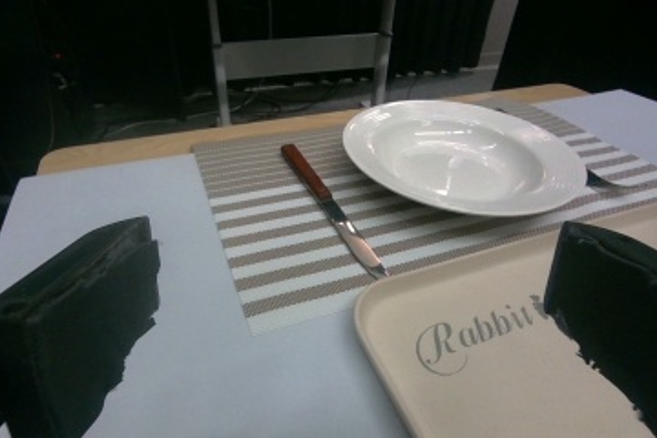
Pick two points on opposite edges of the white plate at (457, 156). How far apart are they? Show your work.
True span ~ 20.6 cm
Edge pixels: (343, 134), (585, 182)
Span in the image = sqrt((585 - 343)**2 + (182 - 134)**2) = 247 px
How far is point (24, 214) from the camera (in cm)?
32.4
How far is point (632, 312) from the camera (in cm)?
6.6
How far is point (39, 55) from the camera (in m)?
1.112
